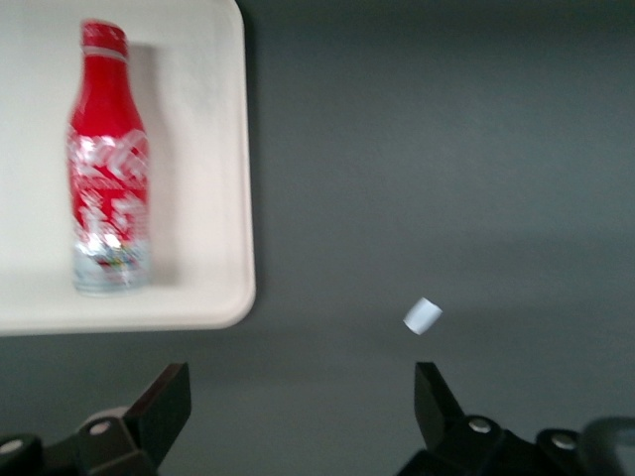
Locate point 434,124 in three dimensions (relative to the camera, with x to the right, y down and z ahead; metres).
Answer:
(0.092, -0.094, 0.314)

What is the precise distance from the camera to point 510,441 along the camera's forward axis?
3.72 inches

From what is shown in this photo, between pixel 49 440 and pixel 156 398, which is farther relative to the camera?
pixel 49 440

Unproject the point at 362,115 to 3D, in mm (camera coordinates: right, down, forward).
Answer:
(33, -100, 310)

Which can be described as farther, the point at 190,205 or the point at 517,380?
the point at 517,380

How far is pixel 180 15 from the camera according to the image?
0.29m

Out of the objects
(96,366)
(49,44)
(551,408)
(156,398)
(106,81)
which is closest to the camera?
(156,398)

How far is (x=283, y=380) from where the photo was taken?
1.101 feet

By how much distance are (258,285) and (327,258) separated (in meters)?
0.06

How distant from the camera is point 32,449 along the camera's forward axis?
0.09m

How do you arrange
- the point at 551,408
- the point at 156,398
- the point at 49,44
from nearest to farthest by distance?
1. the point at 156,398
2. the point at 49,44
3. the point at 551,408

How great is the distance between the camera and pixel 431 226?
324 mm

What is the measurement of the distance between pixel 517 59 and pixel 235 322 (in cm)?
32.1

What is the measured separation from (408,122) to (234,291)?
0.20 meters

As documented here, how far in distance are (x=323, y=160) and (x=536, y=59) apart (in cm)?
19.3

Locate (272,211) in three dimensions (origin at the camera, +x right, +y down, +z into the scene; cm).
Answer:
(-4.1, -2.2, 31.7)

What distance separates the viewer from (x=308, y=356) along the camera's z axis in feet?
1.10

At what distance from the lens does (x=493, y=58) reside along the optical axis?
30.9 centimetres

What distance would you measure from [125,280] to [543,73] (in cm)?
36.8

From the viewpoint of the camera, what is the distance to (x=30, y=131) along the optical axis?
0.30 meters

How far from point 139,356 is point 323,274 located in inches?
6.86

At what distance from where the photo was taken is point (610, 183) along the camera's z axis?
0.33 meters

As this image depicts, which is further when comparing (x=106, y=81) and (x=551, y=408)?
(x=551, y=408)
